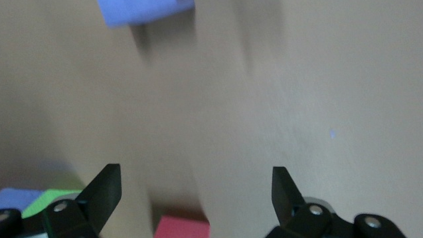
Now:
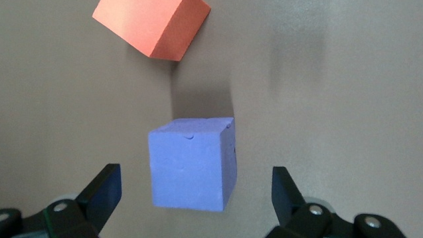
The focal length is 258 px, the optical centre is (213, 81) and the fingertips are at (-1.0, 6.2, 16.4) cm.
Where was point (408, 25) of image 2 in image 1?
out of view
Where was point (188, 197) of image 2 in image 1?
[139, 1]
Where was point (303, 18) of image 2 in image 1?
out of view
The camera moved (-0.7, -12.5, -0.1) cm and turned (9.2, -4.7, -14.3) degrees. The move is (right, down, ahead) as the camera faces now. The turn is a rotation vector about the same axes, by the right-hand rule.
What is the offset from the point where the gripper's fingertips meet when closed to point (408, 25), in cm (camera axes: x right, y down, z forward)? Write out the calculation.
Match in image 1: out of view, so can't triangulate
Depth ≈ 20.3 cm
Right of the camera ≈ 15.5 cm
Down from the camera ≈ -4.5 cm
From the fingertips = (right, down, depth) − fingertips = (15.5, -4.5, 20.3) − (-1.0, 6.2, 16.4) = (16.5, -10.7, 3.9) cm
Between the fingers? no
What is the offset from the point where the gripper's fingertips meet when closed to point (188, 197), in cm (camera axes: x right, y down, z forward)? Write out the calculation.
Match in image 1: (139, 1)
Lens distortion: small
Corrected for the turn = (139, 1) rotated by (-9.2, 4.7, 14.3) degrees = (179, 33)
Parallax in y = 33 − 197 = -164 px
Pixels from centre = 33 − 81 = -48 px
Depth = (focal length × move down − pixels from centre × move ahead) ÷ parallax = (258 × (-12.5) − (-48) × (-0.1)) ÷ (-164) = (-3225 − 4.8) ÷ (-164) = -3229.8 ÷ (-164) = 19.7 cm
Right of the camera = (x − centre x) × depth ÷ focal length = (188 − 213) × 19.7 ÷ 258 = -1.9 cm
Down from the camera = (y − centre y) × depth ÷ focal length = (197 − 81) × 19.7 ÷ 258 = 8.9 cm
From the fingertips = (right, down, depth) − fingertips = (-1.9, 8.9, 19.7) − (-1.0, 6.2, 16.4) = (-0.9, 2.7, 3.3) cm
Between the fingers? no
